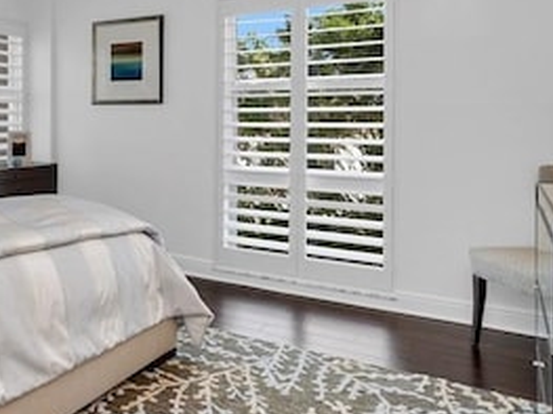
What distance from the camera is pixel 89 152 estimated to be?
4897 mm

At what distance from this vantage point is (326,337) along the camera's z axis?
11.7 ft

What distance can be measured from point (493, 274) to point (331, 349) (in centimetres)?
86

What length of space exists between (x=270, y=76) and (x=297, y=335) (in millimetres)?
1727

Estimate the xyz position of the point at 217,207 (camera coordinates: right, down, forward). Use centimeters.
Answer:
(-44, 0, 451)

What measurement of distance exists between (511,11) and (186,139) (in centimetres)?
219

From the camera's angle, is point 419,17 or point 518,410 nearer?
point 518,410

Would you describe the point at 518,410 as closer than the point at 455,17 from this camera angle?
Yes

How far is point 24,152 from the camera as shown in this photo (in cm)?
475

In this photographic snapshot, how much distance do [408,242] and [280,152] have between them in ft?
3.13

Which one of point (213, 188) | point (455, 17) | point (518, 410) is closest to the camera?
point (518, 410)

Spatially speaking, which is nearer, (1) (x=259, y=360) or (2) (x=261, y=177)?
(1) (x=259, y=360)

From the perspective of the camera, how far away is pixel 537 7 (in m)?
3.66

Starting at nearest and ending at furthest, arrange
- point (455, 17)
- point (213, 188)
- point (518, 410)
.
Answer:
point (518, 410) < point (455, 17) < point (213, 188)

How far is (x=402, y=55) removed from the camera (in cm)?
393

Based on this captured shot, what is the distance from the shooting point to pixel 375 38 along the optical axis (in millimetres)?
3970

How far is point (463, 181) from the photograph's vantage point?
12.8 feet

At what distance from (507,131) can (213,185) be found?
1.86 m

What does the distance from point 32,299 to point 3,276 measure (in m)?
0.14

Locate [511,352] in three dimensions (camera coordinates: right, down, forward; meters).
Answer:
(1.11, 0.70, 3.59)

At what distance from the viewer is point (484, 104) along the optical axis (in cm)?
383

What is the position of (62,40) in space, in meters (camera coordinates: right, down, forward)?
(-1.81, -1.42, 4.85)

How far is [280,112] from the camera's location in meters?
4.23
